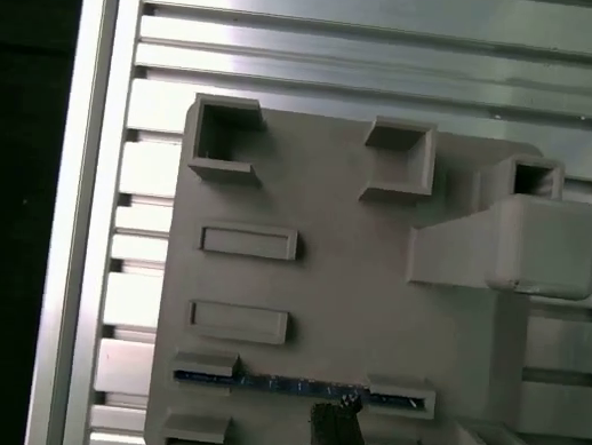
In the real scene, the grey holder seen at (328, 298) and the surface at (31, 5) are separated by 121.7 centimeters, point to point.
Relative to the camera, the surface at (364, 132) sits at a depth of 27.2 centimeters.
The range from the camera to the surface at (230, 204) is 26.8 centimeters.
